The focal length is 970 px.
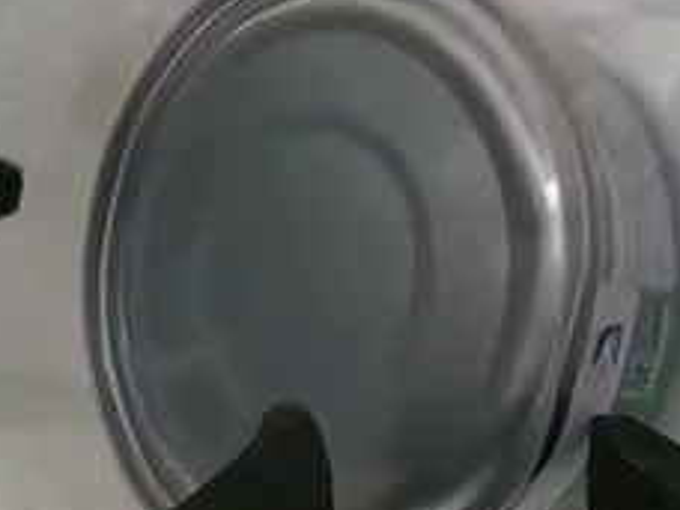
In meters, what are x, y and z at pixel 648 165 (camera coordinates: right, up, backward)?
(0.040, 0.012, -0.125)

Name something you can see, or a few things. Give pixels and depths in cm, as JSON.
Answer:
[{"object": "tin", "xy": [329, 255], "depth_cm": 11.6}]

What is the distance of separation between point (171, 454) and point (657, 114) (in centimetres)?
7.9

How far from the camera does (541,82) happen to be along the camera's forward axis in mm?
104

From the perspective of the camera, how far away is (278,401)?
0.388 feet

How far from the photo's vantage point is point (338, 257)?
0.377ft

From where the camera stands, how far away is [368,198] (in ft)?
0.372

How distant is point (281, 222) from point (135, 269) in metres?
0.027

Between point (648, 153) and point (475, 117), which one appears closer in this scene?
point (475, 117)

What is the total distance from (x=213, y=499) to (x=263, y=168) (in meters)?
0.053

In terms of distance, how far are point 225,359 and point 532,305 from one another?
4.4cm

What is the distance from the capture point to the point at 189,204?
13.2cm

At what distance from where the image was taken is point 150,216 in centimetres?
13.6

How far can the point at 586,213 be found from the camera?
0.101 metres

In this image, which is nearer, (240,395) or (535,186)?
(535,186)

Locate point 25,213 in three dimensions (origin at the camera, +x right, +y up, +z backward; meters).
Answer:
(-0.072, 0.009, -0.225)

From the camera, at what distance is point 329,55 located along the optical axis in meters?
0.119
